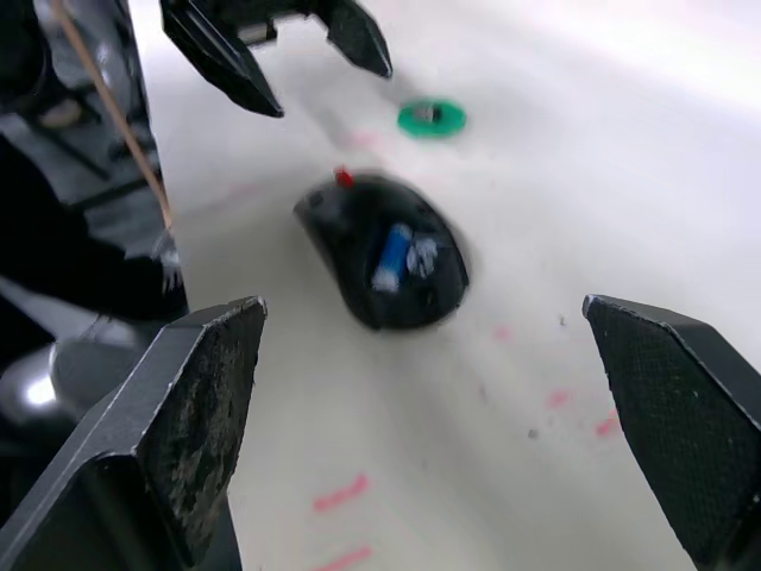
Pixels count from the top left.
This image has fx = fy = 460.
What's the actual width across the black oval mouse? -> About 0.056 metres.
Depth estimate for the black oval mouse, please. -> About 0.204 metres.
